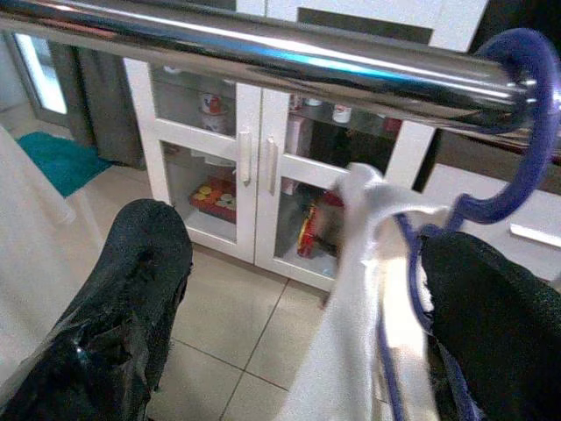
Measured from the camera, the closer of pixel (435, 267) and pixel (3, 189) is pixel (435, 267).
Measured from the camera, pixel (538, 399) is 6.1 centimetres away.
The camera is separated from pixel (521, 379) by 6.4 centimetres.
